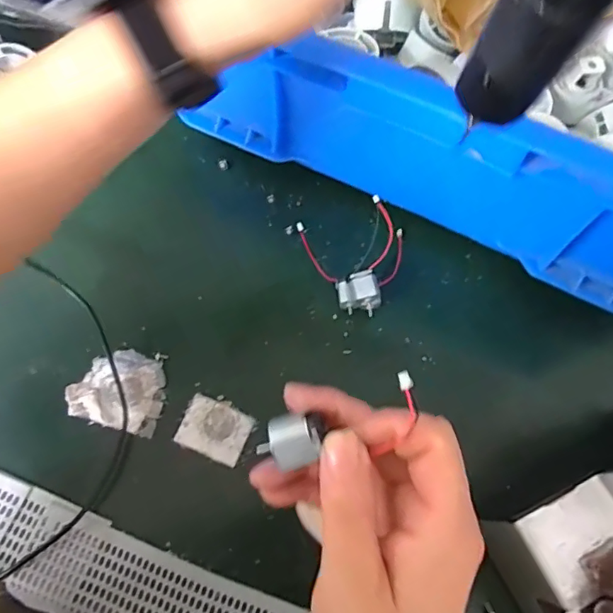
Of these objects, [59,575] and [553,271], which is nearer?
[59,575]

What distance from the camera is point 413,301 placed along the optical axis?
0.394 meters

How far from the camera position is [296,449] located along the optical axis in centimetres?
19.3

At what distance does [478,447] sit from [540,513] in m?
0.097

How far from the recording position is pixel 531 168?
0.294 metres

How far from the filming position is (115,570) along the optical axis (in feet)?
1.046

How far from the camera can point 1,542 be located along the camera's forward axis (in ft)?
1.052

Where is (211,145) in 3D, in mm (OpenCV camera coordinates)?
(-81, -137, 430)

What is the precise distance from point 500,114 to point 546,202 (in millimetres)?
126

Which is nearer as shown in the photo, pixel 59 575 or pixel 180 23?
pixel 180 23

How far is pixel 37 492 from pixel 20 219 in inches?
7.70

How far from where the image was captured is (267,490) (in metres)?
0.207

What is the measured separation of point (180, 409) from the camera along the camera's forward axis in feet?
1.188

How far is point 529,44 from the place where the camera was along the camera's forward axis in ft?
0.567

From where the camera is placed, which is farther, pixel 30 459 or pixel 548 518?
pixel 30 459

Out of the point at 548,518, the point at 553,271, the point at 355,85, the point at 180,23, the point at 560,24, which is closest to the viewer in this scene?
the point at 560,24

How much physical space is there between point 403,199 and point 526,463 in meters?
0.214

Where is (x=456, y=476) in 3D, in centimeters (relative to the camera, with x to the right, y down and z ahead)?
(5.2, 5.9, 17.4)

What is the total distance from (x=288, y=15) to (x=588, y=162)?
0.180m

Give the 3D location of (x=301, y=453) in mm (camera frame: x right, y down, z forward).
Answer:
(-2, 56, 192)

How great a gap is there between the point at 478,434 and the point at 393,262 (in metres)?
0.144

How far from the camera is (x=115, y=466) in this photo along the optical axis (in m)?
0.346

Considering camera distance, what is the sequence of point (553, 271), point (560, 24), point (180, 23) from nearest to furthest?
1. point (560, 24)
2. point (180, 23)
3. point (553, 271)
